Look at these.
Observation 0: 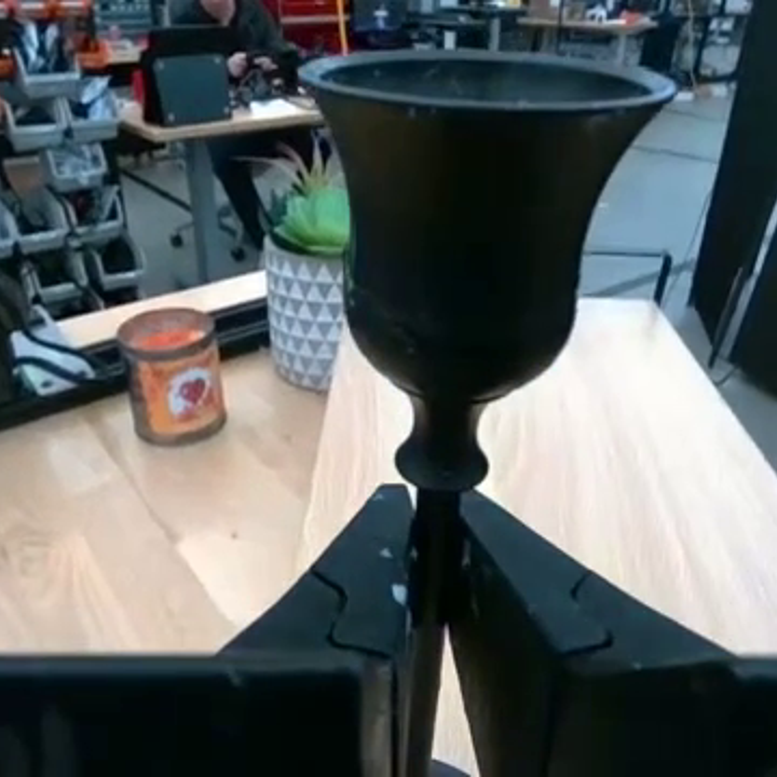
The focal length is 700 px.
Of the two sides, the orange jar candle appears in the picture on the left.
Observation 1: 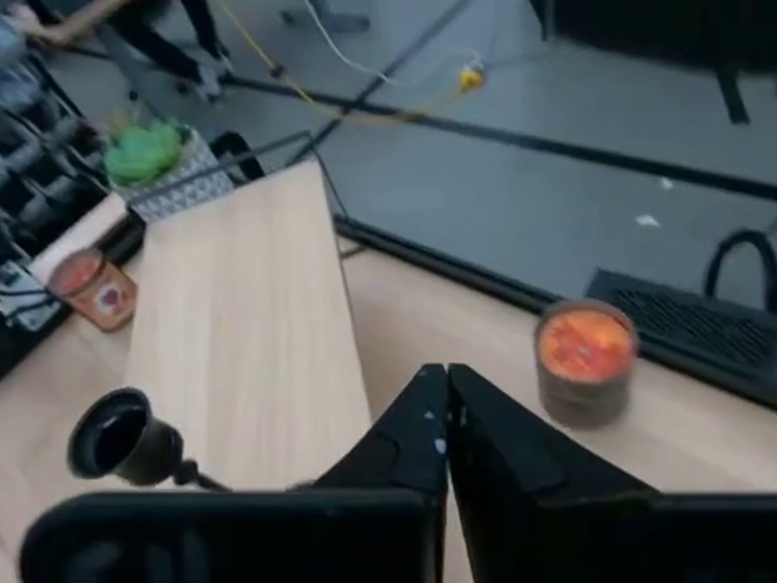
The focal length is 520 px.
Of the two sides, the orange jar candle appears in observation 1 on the right.
